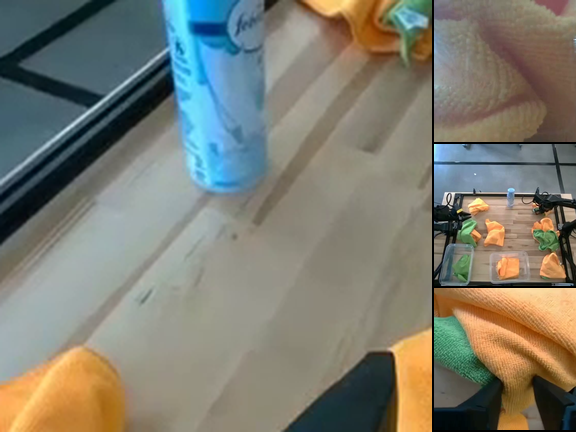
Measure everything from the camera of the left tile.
From the viewpoint of this photo, pixel (165, 169) is 0.522 metres away.
How much farther pixel (33, 15) is than pixel (320, 87) from the camera: 1.950 metres.
The depth offset of pixel (347, 15) relative to pixel (318, 392) is 0.255 metres.
The z-distance from the camera to pixel (310, 128) is 0.548 metres.
The distance between the lens and pixel (365, 17) is 0.617 metres.
